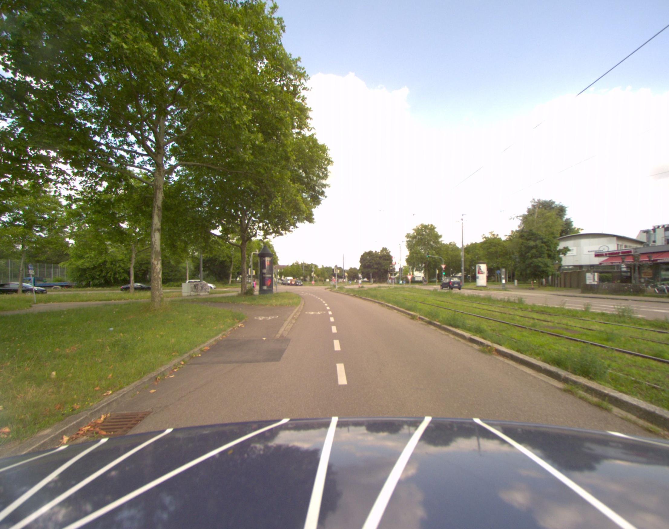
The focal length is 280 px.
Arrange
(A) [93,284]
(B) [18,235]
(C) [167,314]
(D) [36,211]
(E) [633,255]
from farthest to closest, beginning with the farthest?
(A) [93,284]
(D) [36,211]
(B) [18,235]
(E) [633,255]
(C) [167,314]

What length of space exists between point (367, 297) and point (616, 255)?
26723mm

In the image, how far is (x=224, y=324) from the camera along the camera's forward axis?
29.7ft

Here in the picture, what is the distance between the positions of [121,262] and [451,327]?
199 feet

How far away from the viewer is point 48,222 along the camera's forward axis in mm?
30118

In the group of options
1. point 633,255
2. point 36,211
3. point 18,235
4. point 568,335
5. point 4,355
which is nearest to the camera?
point 4,355

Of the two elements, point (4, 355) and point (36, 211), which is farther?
point (36, 211)

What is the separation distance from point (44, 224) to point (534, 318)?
41838mm

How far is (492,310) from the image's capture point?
1353 cm

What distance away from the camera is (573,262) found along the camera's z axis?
52726mm

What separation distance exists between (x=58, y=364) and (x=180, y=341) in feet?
6.98

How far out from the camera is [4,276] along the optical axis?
2568 inches

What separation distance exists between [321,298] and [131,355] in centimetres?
1856

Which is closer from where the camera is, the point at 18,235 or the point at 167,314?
the point at 167,314

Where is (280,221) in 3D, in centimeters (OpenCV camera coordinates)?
(-393, -311, 2029)

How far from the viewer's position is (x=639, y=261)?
2405 cm

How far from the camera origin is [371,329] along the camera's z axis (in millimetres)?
8769

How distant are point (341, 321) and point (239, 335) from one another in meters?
3.89

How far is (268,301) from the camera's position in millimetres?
18111

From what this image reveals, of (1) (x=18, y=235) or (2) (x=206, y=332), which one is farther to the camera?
(1) (x=18, y=235)

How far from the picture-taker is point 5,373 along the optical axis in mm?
4463

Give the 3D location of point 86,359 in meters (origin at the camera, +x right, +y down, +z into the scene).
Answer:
(-4.64, 1.78, 5.07)

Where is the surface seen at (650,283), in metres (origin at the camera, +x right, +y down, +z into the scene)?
(28.98, 1.78, 25.15)
